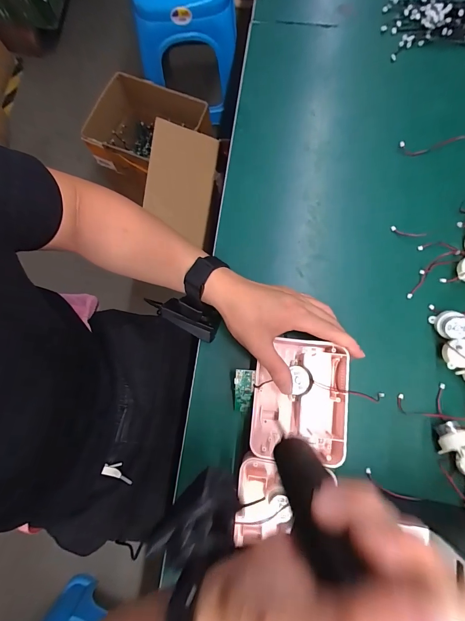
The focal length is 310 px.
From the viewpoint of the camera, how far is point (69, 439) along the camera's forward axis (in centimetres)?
41.6

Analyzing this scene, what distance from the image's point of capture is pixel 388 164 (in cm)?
41.9

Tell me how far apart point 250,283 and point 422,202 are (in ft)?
0.846

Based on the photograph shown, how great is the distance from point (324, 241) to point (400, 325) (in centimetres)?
14.1

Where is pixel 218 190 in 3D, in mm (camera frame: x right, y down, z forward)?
(-38, -323, 835)

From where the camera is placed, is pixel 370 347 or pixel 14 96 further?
pixel 14 96

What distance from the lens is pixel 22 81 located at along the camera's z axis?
1300 mm

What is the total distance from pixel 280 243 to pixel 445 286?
20.9cm

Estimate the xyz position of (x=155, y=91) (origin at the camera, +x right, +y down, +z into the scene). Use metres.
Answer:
(-0.232, -0.664, 0.941)

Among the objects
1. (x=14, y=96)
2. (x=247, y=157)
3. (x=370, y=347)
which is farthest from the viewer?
(x=14, y=96)

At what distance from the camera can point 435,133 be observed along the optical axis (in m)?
0.425

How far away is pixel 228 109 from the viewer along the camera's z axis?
1093 mm

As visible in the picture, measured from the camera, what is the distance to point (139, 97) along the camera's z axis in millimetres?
967

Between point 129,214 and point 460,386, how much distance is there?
0.434 meters

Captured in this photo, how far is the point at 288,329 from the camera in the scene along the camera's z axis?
329mm

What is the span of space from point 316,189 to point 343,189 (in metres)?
0.036

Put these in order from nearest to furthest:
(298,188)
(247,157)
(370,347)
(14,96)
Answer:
(370,347) < (298,188) < (247,157) < (14,96)

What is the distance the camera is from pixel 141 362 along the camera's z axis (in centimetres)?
45.7

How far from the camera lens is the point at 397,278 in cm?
38.8

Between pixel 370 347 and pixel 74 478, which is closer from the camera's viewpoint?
pixel 370 347

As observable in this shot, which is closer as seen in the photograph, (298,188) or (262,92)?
(298,188)

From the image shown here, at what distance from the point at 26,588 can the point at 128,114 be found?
120.2cm

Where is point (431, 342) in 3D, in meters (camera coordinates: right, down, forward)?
(0.239, 0.039, 0.373)
